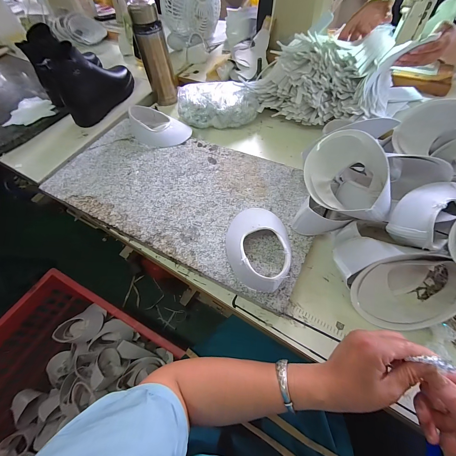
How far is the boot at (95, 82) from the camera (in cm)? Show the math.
Edges: (58, 44), (114, 108)
Real size ≈ 24.6 cm
Apparent size = √((114 - 58)² + (108 - 44)²) = 85 px
Focal length ≈ 230 px
Depth = focal length · real size / apparent size = 230 · 24.6 / 85 = 66.6 cm
